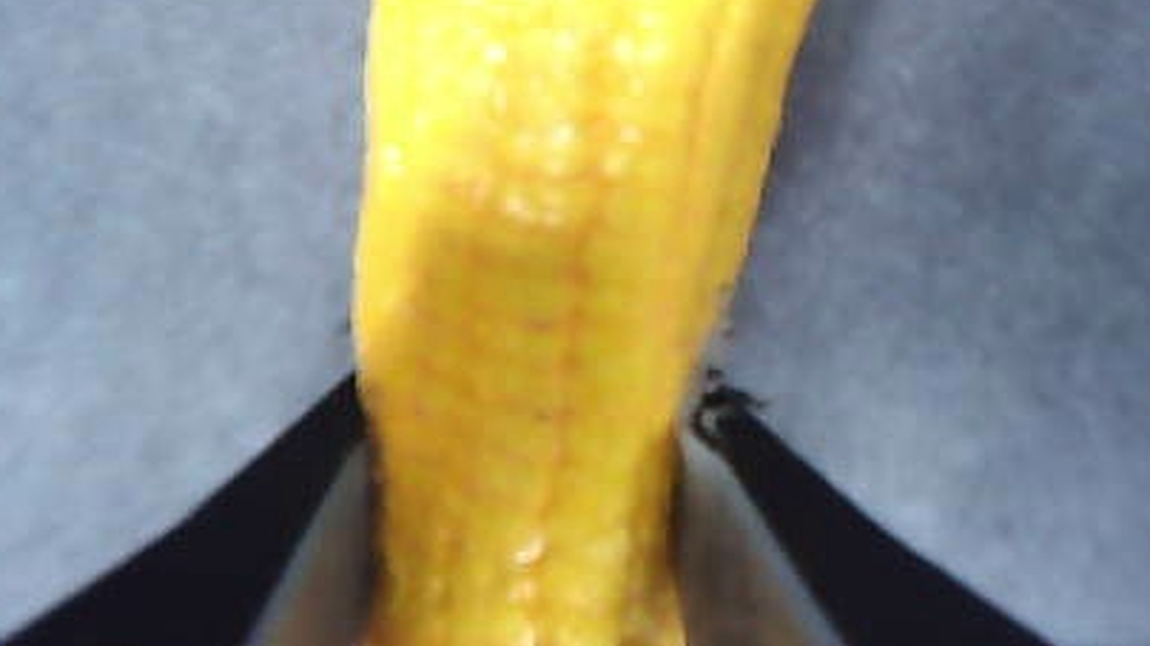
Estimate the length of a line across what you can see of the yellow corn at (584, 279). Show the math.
Actual span ≈ 3.4 cm
Edges: (356, 254), (726, 295)
Apparent span = sqrt((726 - 356)^2 + (295 - 254)^2) = 372 px
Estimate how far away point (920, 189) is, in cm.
14.7
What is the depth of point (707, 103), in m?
0.10
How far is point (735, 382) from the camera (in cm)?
15.2
